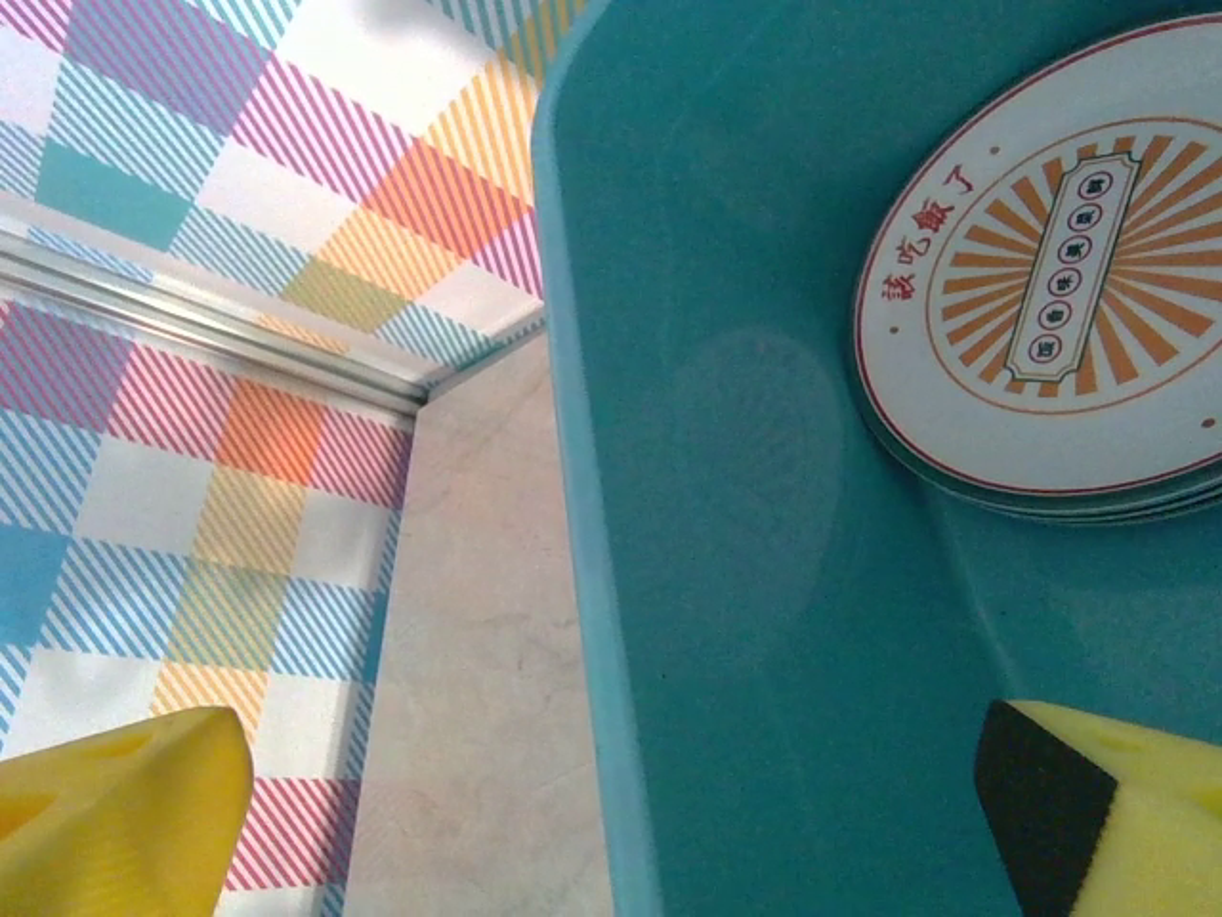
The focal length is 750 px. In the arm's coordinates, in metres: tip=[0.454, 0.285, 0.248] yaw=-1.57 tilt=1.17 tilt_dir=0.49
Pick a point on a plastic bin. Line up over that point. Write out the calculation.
Plastic bin: pixel (764, 575)
Where the gripper would land: (1171, 810)
Error right in the picture ≈ -0.048 m
Error up in the picture ≈ 0.059 m
Picture right, in the arm's axes = (cos(yaw), sin(yaw)) = (cos(-1.57), sin(-1.57)) = (0.001, -1.000)
Picture up, in the arm's axes = (-sin(yaw), cos(yaw)) = (1.000, 0.001)
Move = error right · picture right + error up · picture up = -0.048 · (0.001, -1.000) + 0.059 · (1.000, 0.001) = (0.059, 0.048) m
Goal = tip + move = (0.454, 0.285) + (0.059, 0.048) = (0.513, 0.333) m
Length of the move = √(0.059² + 0.048²) = 0.076 m
Lined up to begin with (within 0.02 m)? 0.076 ≥ 0.02, so no
